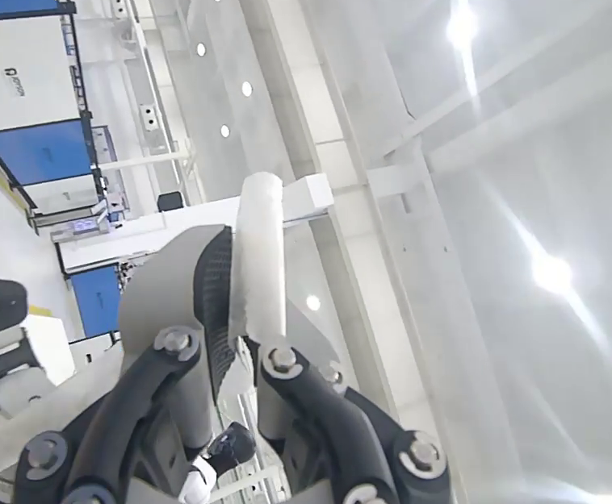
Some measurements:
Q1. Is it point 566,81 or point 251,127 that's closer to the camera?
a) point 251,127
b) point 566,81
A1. b

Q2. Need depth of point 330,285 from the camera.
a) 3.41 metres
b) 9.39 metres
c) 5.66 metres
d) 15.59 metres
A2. b

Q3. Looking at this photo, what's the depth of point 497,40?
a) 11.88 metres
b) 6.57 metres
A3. b

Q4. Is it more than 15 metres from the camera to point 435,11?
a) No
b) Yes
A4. a

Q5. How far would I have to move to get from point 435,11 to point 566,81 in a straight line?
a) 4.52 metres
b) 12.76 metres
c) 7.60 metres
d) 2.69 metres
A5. d

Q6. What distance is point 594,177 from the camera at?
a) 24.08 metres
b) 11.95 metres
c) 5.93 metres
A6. c

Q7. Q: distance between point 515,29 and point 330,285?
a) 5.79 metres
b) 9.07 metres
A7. a

